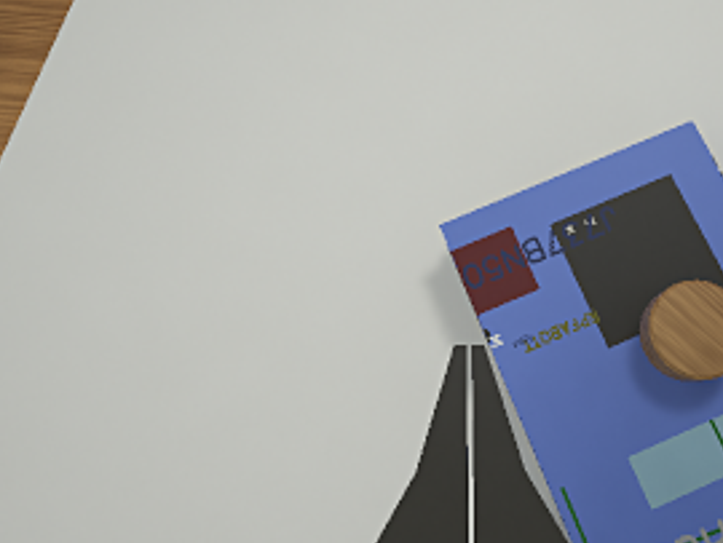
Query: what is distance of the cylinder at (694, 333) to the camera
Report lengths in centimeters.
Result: 21.9 cm
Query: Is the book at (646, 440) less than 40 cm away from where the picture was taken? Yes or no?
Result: yes
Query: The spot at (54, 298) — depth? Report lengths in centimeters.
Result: 33.8 cm
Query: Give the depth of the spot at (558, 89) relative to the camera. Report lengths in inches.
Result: 12.0 in
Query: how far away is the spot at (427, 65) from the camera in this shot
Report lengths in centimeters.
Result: 32.2 cm
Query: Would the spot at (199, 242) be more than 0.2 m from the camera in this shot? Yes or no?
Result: yes
